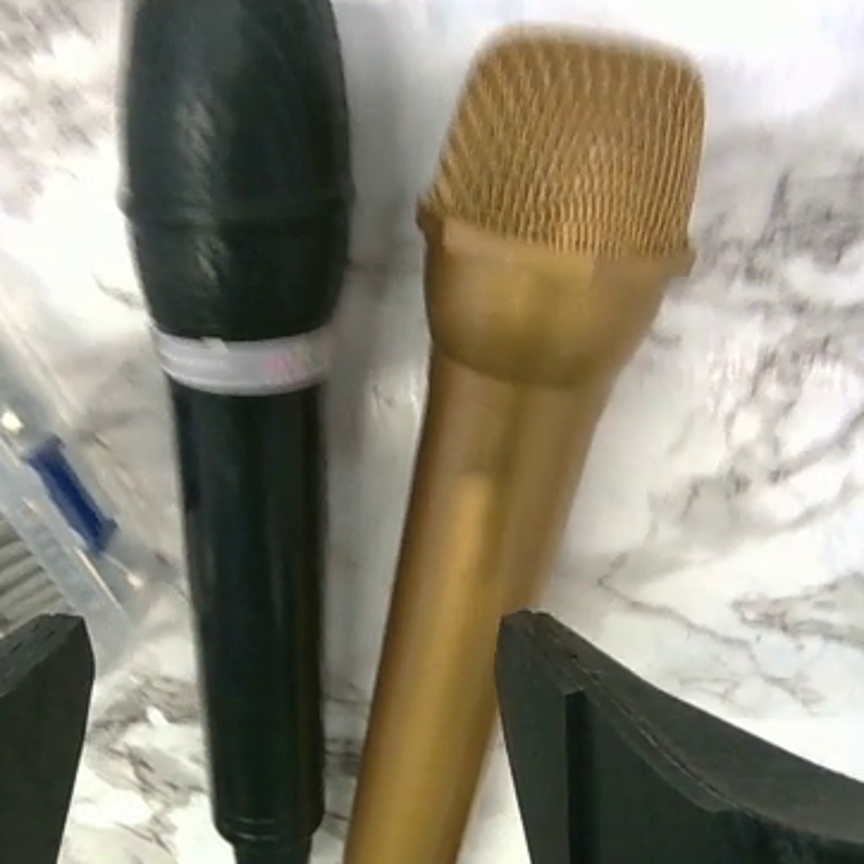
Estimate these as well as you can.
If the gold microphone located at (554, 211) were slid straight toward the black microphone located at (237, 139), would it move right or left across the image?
left
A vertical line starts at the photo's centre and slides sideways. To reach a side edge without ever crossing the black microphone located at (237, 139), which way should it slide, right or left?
right
